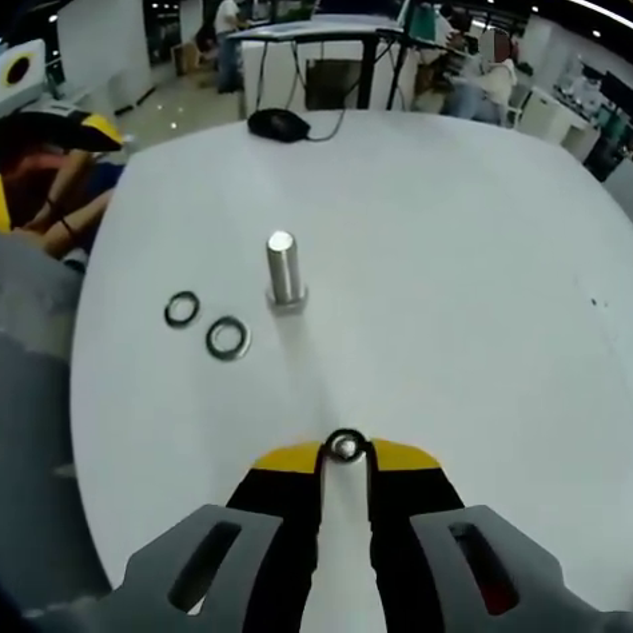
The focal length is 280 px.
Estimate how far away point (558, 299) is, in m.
0.251
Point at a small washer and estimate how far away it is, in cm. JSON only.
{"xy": [234, 353], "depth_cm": 20.1}
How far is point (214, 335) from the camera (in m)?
0.206
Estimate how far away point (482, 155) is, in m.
0.396
